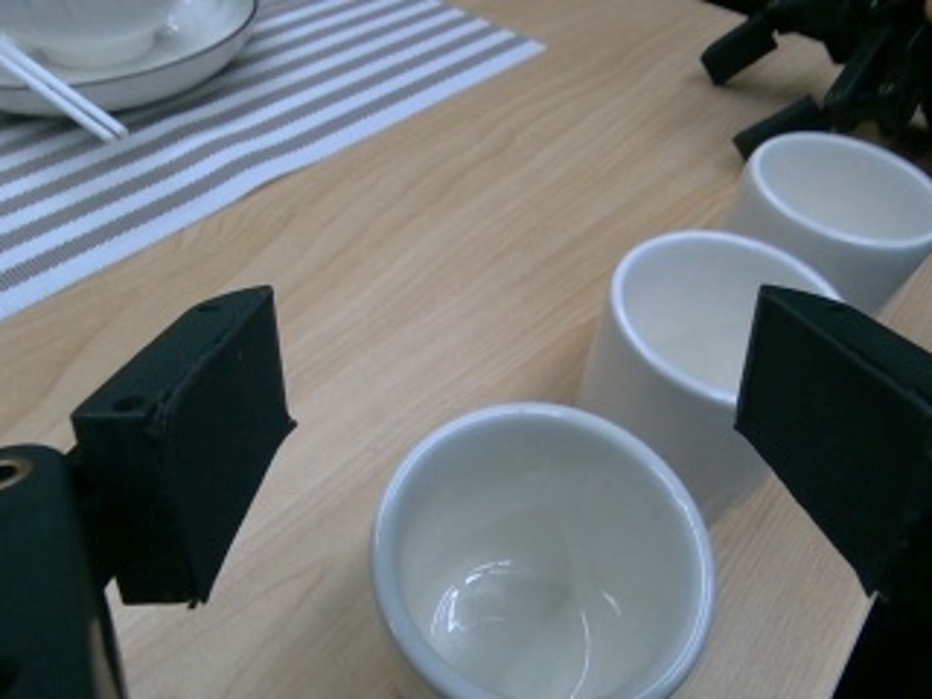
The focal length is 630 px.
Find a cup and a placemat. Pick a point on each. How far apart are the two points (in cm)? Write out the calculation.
Cup: at (546, 566), depth ≈ 17.0 cm
Placemat: at (4, 205), depth ≈ 27.6 cm
Difference in the image plane ≈ 25.7 cm
Depth difference = 27.6 - 17.0 = 10.6 cm
Straight-line distance = sqrt(difference in the image plane^2 + depth difference^2) = sqrt(25.7^2 + 10.6^2) = 27.8 cm
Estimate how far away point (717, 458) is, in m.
0.156
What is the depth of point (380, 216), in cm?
28.6
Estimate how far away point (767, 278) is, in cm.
18.1
